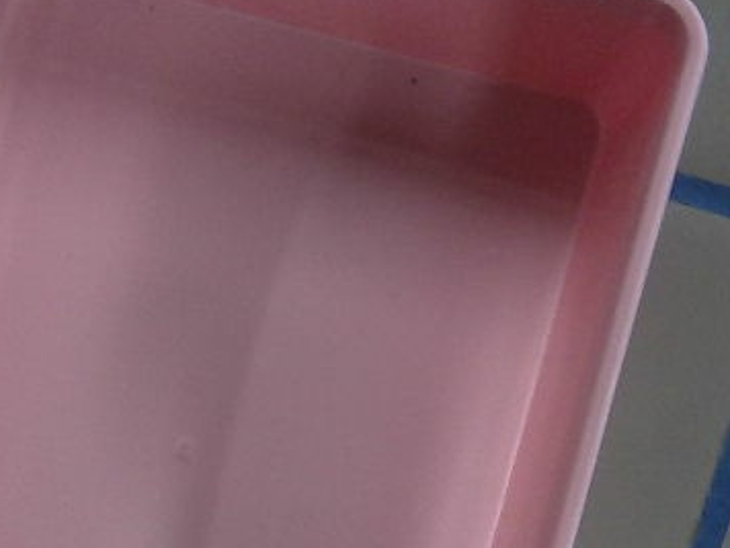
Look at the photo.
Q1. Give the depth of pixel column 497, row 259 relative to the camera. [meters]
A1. 0.328 meters

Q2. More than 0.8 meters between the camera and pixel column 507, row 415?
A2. No

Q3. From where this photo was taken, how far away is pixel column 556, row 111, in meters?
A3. 0.324 meters

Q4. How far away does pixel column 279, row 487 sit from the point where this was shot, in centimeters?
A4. 33.8 centimeters

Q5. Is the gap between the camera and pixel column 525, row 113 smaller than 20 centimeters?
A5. No

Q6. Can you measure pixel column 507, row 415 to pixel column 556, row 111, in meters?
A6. 0.106 meters

